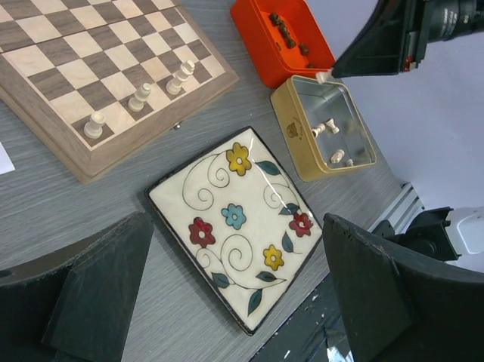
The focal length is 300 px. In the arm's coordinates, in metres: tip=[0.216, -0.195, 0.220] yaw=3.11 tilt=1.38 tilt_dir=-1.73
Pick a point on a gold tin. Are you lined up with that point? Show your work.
Gold tin: at (289, 120)
Where the gripper would land if lowered vertically: (128, 273)
Gap right in the image ≈ 0.224 m
Gap up in the image ≈ 0.279 m
Image right, in the arm's axes = (cos(yaw), sin(yaw)) = (cos(3.11), sin(3.11)) = (-1.000, 0.032)
Image up, in the arm's axes = (-sin(yaw), cos(yaw)) = (-0.032, -1.000)
Move = gap right · image right + gap up · image up = 0.224 · (-1.000, 0.032) + 0.279 · (-0.032, -1.000) = (-0.233, -0.272) m
Target = tip + move = (0.216, -0.195) + (-0.233, -0.272) = (-0.017, -0.467) m
Distance to move = √((-0.233)² + (-0.272)²) = 0.358 m
Lined up (within 0.02 m)? 0.358 ≥ 0.02, so no
